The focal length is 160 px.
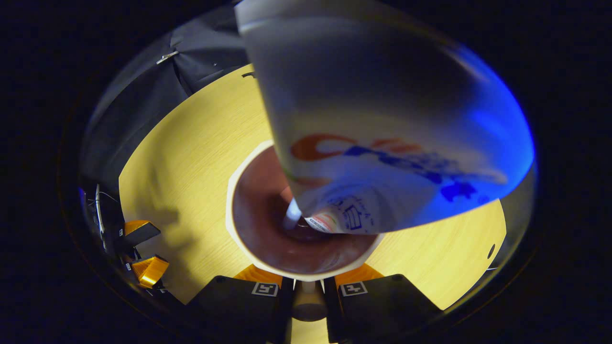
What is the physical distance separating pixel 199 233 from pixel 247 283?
0.177 metres

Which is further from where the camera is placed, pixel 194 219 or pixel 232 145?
pixel 232 145

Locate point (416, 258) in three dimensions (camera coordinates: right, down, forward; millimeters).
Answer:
(149, 127, 139)

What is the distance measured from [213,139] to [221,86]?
0.242m

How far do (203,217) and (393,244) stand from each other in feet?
0.880

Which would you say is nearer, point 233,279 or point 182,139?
point 233,279

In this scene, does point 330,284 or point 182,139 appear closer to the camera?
point 330,284

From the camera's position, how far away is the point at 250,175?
0.260ft

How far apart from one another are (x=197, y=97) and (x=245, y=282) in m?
0.518

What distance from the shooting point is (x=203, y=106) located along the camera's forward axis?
0.947 ft

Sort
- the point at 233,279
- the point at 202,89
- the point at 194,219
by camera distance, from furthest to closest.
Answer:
the point at 202,89, the point at 194,219, the point at 233,279

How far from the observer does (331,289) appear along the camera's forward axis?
0.061 metres

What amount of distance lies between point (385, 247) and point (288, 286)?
14.3 cm

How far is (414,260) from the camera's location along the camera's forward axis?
138 mm

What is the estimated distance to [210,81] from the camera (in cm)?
45.2

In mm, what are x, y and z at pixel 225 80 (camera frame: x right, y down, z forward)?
(-248, -329, 331)

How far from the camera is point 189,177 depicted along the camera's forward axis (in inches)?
8.38

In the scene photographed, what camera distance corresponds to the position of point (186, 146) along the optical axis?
0.241 m

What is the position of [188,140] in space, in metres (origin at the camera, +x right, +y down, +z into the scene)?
(-0.254, -0.087, 0.247)

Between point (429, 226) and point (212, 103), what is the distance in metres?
0.519

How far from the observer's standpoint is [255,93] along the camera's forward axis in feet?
0.923

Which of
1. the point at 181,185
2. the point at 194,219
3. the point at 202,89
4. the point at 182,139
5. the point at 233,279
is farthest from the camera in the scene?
the point at 202,89

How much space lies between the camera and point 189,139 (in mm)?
248
